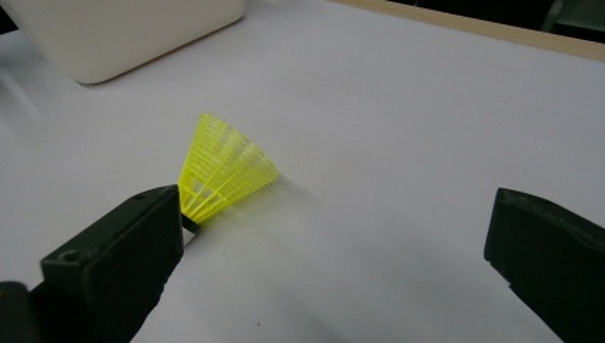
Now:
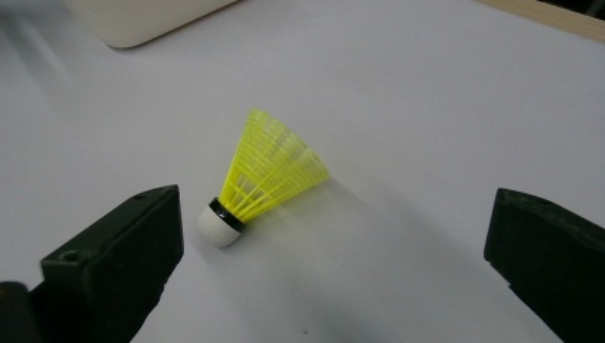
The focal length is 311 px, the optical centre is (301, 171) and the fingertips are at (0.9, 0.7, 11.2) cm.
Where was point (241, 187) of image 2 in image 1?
[192, 188]
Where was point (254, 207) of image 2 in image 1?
[205, 207]
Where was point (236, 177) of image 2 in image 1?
[186, 178]
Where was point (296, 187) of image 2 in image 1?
[247, 186]
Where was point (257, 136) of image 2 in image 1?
[203, 137]
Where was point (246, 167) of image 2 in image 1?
[194, 167]
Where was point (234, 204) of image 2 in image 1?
[185, 204]
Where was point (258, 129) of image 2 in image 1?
[204, 130]
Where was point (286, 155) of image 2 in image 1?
[231, 151]
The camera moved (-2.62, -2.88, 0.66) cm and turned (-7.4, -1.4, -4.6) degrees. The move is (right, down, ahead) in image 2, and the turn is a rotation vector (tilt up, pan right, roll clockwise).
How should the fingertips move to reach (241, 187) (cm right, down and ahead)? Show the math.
In image 1: (192, 188)
Lens distortion: small
Without the rotation = (192, 188) rotated by (7.4, 1.4, 4.6) degrees = (201, 139)
Parallax in y = 139 - 187 = -48 px
Pixels from centre = 139 - 171 = -32 px
Depth = (focal length * move down - pixels from centre * move ahead) / parallax = (311 * (-2.88) - (-32) * 0.66) / (-48) = (-895.68 - (-21.12)) / (-48) = -874.56 / (-48) = 18.2 cm
Right of the camera = (x - centre x) * depth / focal length = (241 - 301) * 18.2 / 311 = -3.5 cm
Down from the camera = (y - centre y) * depth / focal length = (187 - 171) * 18.2 / 311 = 0.9 cm
From the fingertips = (right, down, depth) - fingertips = (-3.5, 0.9, 18.2) - (0.9, 0.7, 11.2) = (-4.4, 0.2, 7.0) cm
Would closing now pinch that exact spot? no
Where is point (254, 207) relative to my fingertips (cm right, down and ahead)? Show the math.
In image 1: (205, 207)
Lens distortion: small
Without the rotation = (205, 207) rotated by (7.4, 1.4, 4.6) degrees = (213, 159)
Parallax in y = 159 - 207 = -48 px
Pixels from centre = 159 - 171 = -12 px
Depth = (focal length * move down - pixels from centre * move ahead) / parallax = (311 * (-2.88) - (-12) * 0.66) / (-48) = (-895.68 - (-7.92)) / (-48) = -887.76 / (-48) = 18.5 cm
Right of the camera = (x - centre x) * depth / focal length = (254 - 301) * 18.5 / 311 = -2.8 cm
Down from the camera = (y - centre y) * depth / focal length = (207 - 171) * 18.5 / 311 = 2.1 cm
From the fingertips = (right, down, depth) - fingertips = (-2.8, 2.1, 18.5) - (0.9, 0.7, 11.2) = (-3.7, 1.4, 7.3) cm
Would closing now pinch that exact spot? no
